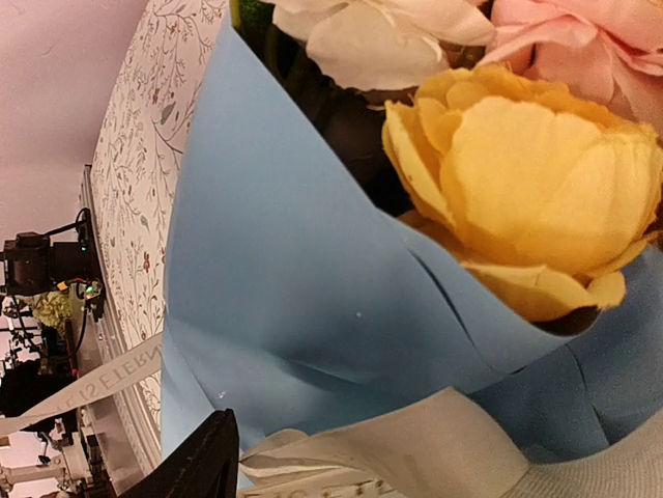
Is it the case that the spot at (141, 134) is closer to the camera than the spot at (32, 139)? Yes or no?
Yes
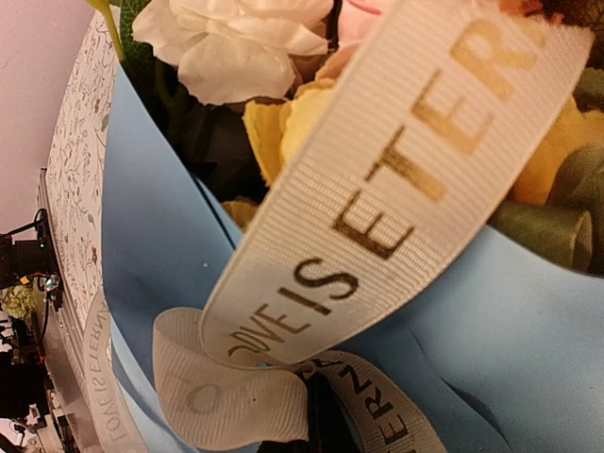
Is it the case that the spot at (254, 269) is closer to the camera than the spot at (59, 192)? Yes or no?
Yes
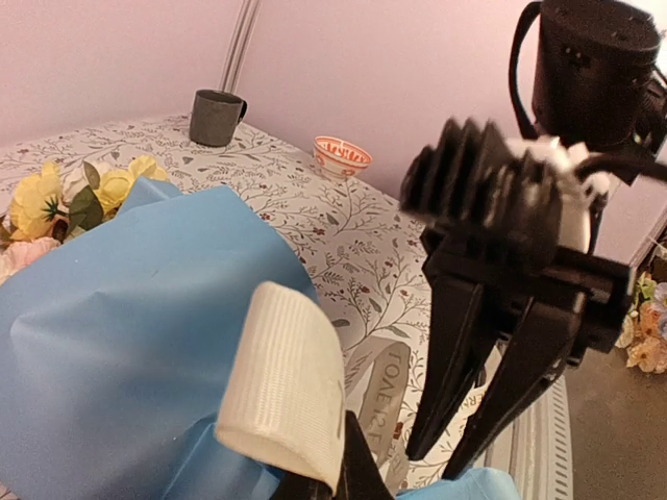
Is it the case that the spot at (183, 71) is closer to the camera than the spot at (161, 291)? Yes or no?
No
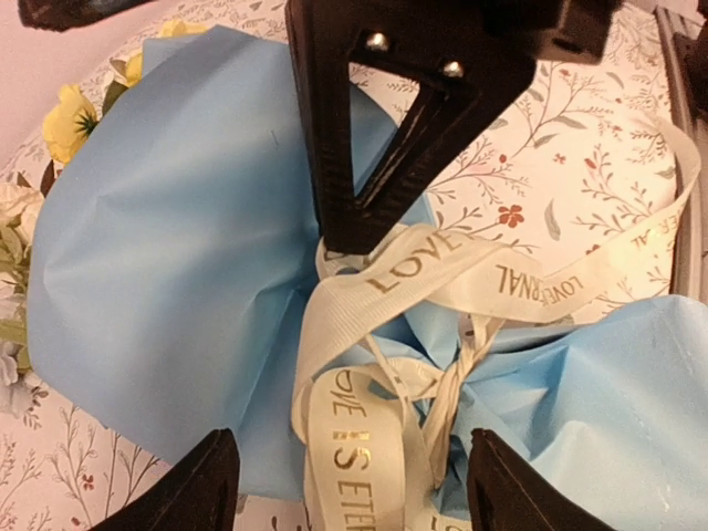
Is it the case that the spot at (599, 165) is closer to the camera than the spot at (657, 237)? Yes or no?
No
